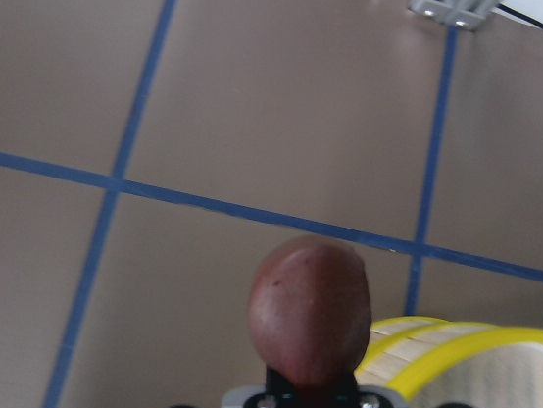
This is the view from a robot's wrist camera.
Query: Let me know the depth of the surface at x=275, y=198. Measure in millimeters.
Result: 353mm
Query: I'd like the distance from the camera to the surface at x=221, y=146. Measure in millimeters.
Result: 354mm
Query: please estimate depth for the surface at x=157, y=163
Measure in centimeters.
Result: 34.3cm
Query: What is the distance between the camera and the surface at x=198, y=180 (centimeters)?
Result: 34.5cm
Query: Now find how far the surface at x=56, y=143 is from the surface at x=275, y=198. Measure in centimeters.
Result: 16.8cm
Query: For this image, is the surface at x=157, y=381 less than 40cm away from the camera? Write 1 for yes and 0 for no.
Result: 1
